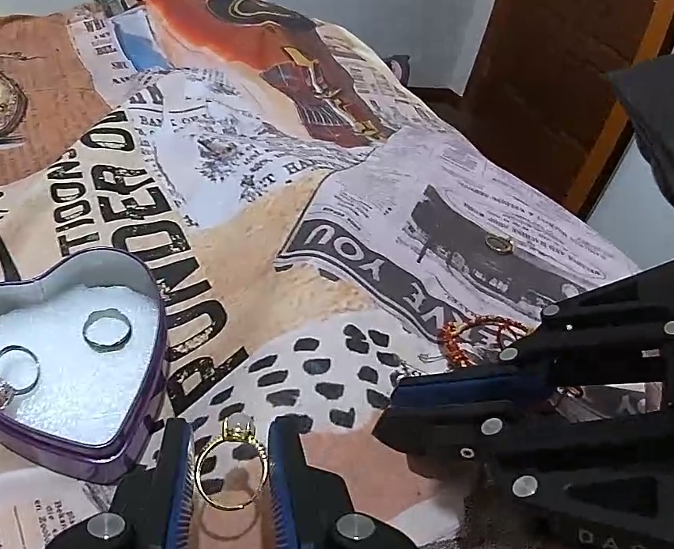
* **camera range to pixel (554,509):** 102 millimetres.
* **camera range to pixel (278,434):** 112 millimetres.
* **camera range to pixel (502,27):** 1878 millimetres.
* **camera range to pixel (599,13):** 1481 millimetres.
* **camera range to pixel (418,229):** 291 millimetres.
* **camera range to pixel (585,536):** 95 millimetres.
